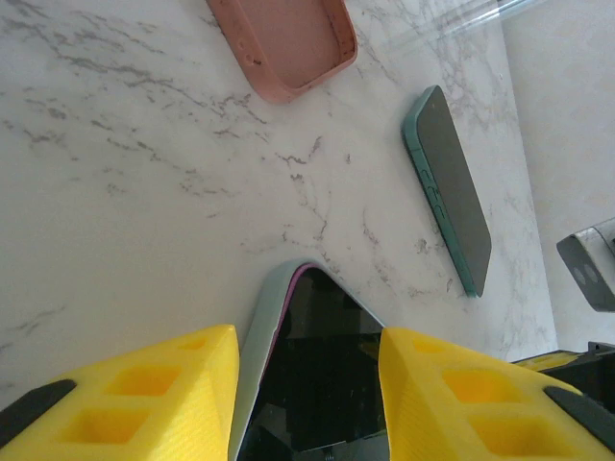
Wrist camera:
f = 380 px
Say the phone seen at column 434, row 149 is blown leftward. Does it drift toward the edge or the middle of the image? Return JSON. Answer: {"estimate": "the middle"}
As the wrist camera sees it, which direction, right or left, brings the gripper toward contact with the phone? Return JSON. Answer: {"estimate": "right"}
